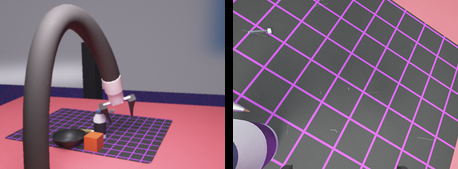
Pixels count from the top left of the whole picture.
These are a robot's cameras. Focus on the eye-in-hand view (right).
Kindly provide the distance between the bolt at <260, 31> and the bottle at <250, 146>. In cm, please. Digits only.
16.0
How far from the camera would you say the bolt at <260, 31> is? In cm, please. Digits only.
21.6
Hey, which is nearer the camera, the spot at <347, 97> or the bottle at <250, 146>?
bottle at <250, 146>
What's the camera's distance to the spot at <425, 15>? In cm, please. Digits only.
30.4
What is the distance between the camera and the spot at <419, 118>? In cm, please. Digits only.
24.5
Find the depth of the spot at <324, 93>. In cm, please. Digits only.
22.0
What's the camera's distance to the spot at <394, 93>? In cm, please. Digits only.
24.6
